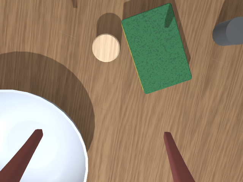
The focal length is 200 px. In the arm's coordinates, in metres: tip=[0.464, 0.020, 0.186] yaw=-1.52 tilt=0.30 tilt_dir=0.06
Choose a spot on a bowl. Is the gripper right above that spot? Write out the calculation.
Bowl: at (54, 144)
Spot straight below the gripper: (112, 96)
Gap right in the picture ≈ -0.087 m
Gap up in the picture ≈ -0.077 m
Picture right, in the arm's axes = (cos(yaw), sin(yaw)) = (cos(-1.52), sin(-1.52)) = (0.051, -0.999)
Picture up, in the arm's axes = (-sin(yaw), cos(yaw)) = (0.999, 0.051)
Move = gap right × picture right + gap up × picture up = -0.087 × (0.051, -0.999) + (-0.077) × (0.999, 0.051) = (-0.081, 0.083) m
Target = tip + move = (0.464, 0.020) + (-0.081, 0.083) = (0.383, 0.103) m
Distance to move = √((-0.081)² + 0.083²) = 0.116 m
Lined up (within 0.02 m)? 0.116 ≥ 0.02, so no
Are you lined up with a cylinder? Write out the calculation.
Cylinder: at (106, 47)
Spot straight below the gripper: (112, 96)
Gap right in the picture ≈ -0.008 m
Gap up in the picture ≈ 0.067 m
Picture right, in the arm's axes = (cos(yaw), sin(yaw)) = (cos(-1.52), sin(-1.52)) = (0.051, -0.999)
Picture up, in the arm's axes = (-sin(yaw), cos(yaw)) = (0.999, 0.051)
Move = gap right × picture right + gap up × picture up = -0.008 × (0.051, -0.999) + 0.067 × (0.999, 0.051) = (0.067, 0.011) m
Target = tip + move = (0.464, 0.020) + (0.067, 0.011) = (0.531, 0.031) m
Distance to move = √(0.067² + 0.011²) = 0.068 m
Lined up (within 0.02 m)? 0.068 ≥ 0.02, so no
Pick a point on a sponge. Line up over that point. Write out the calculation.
Sponge: at (156, 48)
Spot straight below the gripper: (112, 96)
Gap right in the picture ≈ 0.055 m
Gap up in the picture ≈ 0.068 m
Picture right, in the arm's axes = (cos(yaw), sin(yaw)) = (cos(-1.52), sin(-1.52)) = (0.051, -0.999)
Picture up, in the arm's axes = (-sin(yaw), cos(yaw)) = (0.999, 0.051)
Move = gap right × picture right + gap up × picture up = 0.055 × (0.051, -0.999) + 0.068 × (0.999, 0.051) = (0.071, -0.051) m
Target = tip + move = (0.464, 0.020) + (0.071, -0.051) = (0.535, -0.031) m
Distance to move = √(0.071² + (-0.051)²) = 0.087 m
Lined up before the move (within 0.02 m)? 0.087 ≥ 0.02, so no
